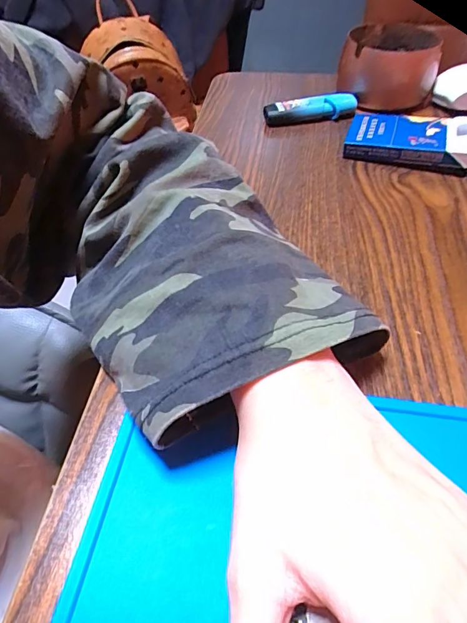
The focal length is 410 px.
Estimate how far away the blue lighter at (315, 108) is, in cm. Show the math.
Opposite edges: (263, 114), (357, 104)
Actual size ≈ 8.5 cm
Size in the image = √((357 − 263)² + (114 − 104)²) = 95 px
Distance from the camera = focal length × actual size / size in the image = 410 × 8.5 / 95 = 36.7 cm
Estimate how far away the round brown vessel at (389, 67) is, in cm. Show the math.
Opposite edges: (338, 67), (439, 67)
Actual size ≈ 9.5 cm
Size in the image = 439 − 338 = 101 px
Distance from the camera = focal length × actual size / size in the image = 410 × 9.5 / 101 = 38.6 cm
